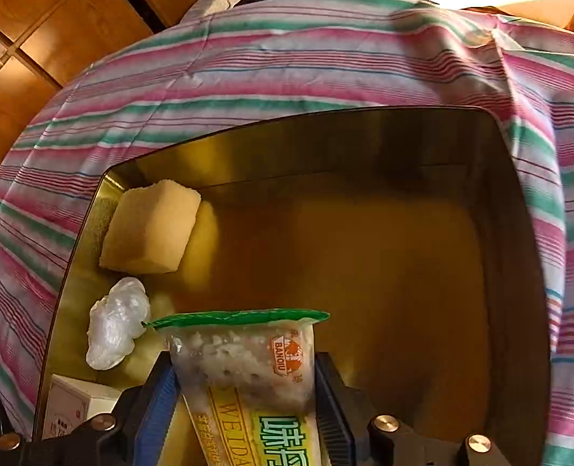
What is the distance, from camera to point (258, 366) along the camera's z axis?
94 mm

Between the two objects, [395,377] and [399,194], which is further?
[399,194]

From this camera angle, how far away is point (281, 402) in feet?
0.311

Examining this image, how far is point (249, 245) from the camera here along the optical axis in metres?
0.216

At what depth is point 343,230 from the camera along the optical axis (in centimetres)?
20.0

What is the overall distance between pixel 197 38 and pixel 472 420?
1.567ft

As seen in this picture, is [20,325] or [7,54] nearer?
[20,325]

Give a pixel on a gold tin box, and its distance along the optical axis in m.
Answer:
(492, 272), 0.159 m

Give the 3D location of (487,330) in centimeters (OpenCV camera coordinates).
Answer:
(10.9, 4.8, 14.8)

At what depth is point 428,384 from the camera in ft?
0.481

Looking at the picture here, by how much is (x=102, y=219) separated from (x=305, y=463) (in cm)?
22.1

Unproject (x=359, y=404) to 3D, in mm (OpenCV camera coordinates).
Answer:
(22, 47, 83)

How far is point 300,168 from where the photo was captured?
22.3cm

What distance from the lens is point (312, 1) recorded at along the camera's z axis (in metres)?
0.314

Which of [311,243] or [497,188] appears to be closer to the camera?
[497,188]

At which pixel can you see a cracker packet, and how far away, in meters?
(256,396), 0.095 meters

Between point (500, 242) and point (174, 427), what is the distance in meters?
0.222

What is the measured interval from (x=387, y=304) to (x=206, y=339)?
0.366ft

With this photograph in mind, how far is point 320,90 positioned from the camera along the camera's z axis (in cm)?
26.5
